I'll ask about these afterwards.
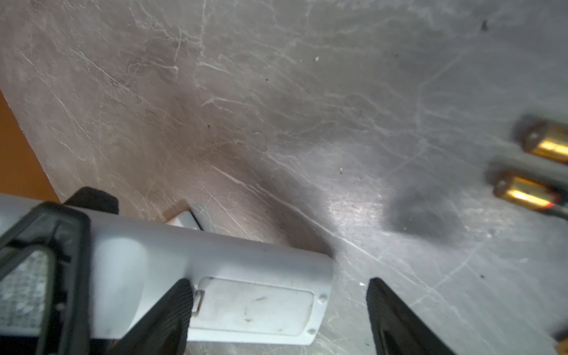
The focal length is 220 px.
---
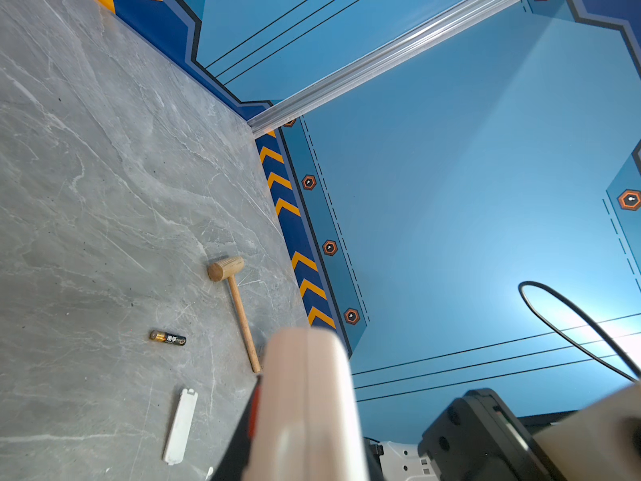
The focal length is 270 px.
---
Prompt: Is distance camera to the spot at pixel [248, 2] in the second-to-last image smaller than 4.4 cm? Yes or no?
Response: No.

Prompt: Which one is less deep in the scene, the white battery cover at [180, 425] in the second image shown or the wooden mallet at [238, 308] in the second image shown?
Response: The white battery cover.

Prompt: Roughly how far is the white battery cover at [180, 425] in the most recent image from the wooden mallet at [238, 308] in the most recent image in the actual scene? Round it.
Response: 17 cm.

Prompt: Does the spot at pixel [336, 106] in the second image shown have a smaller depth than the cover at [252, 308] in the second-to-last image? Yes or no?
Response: No.

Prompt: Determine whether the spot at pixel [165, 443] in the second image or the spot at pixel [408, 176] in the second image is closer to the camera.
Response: The spot at pixel [165, 443] in the second image.

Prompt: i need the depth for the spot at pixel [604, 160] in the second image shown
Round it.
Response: 68 cm.

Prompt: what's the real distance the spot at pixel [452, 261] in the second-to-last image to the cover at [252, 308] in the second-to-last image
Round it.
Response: 10 cm.

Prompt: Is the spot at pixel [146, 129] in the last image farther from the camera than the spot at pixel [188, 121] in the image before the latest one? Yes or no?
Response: Yes.

